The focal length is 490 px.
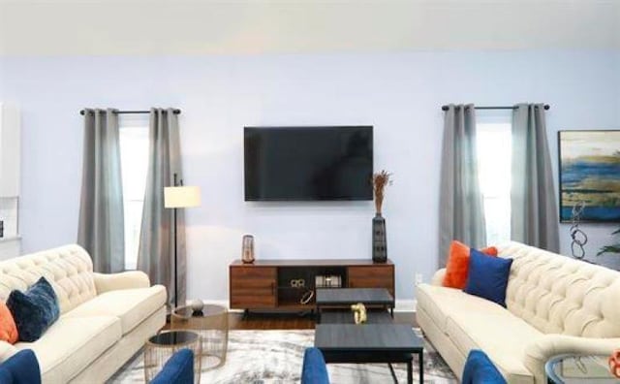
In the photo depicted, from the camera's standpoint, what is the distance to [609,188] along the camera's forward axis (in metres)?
5.64

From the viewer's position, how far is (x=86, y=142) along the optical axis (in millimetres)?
5629

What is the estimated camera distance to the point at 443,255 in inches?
219

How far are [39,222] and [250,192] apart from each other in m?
2.59

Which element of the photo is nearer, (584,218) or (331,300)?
(331,300)

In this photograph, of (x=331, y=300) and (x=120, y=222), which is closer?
(x=331, y=300)

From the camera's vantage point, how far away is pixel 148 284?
4.60 m

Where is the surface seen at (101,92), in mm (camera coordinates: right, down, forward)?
(-2476, -1177, 5777)

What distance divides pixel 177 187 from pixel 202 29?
1.78 m

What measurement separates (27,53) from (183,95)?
1.91m

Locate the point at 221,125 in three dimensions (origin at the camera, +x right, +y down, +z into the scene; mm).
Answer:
(-1043, -781, 5734)

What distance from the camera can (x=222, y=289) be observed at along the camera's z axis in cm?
572

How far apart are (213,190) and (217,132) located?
0.69 meters

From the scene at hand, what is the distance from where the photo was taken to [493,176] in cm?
578

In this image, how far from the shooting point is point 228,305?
564 cm

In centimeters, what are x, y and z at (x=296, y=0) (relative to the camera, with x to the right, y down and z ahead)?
(-14, -199, 506)

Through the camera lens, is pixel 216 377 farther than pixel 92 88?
No

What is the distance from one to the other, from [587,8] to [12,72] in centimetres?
656

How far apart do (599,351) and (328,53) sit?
4.27 m

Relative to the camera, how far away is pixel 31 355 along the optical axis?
1669 millimetres

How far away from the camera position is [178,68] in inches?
226
